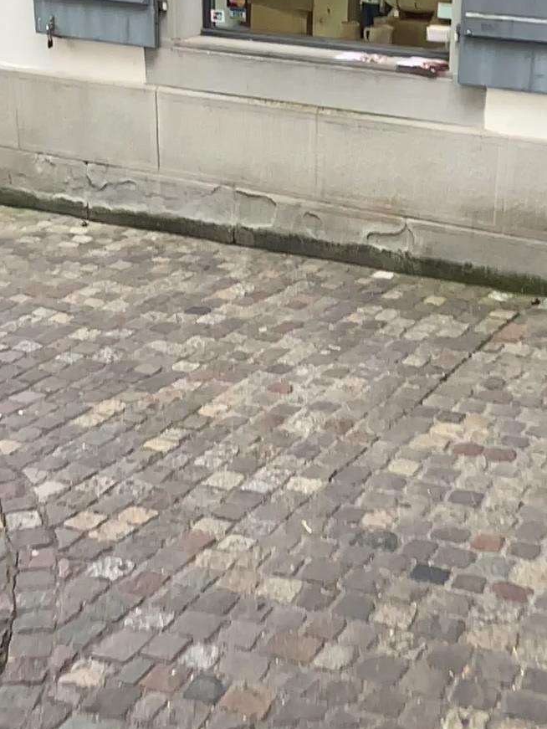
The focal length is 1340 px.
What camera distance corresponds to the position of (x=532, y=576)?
3.13 m

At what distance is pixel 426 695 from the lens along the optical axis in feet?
8.89

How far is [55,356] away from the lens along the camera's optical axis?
460 centimetres

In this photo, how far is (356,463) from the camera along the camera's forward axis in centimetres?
373

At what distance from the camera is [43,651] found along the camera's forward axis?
289cm

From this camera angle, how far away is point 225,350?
15.0 ft

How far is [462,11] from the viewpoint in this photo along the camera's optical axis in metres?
4.92

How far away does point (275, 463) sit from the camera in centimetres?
376

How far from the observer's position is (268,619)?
2986 mm

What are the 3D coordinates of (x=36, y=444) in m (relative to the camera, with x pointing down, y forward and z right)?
(0.23, 3.95, -0.69)
